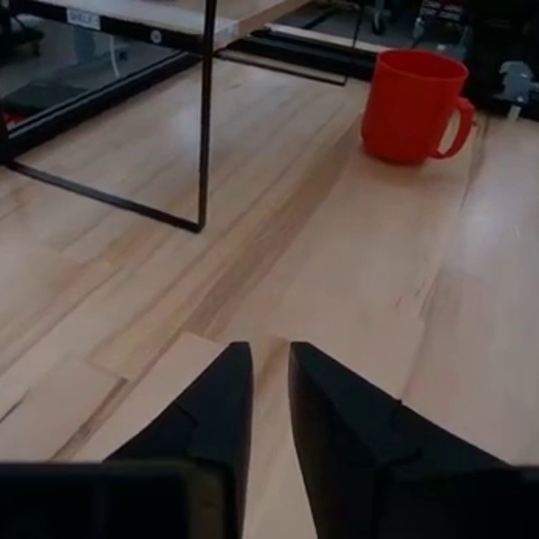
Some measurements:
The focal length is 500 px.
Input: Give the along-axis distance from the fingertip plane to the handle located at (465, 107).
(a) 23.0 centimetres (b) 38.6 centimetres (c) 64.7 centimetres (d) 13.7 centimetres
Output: b
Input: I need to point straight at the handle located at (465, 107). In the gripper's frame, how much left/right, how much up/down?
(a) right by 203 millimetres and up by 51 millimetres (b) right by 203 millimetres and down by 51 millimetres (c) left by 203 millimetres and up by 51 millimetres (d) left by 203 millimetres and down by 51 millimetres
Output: a
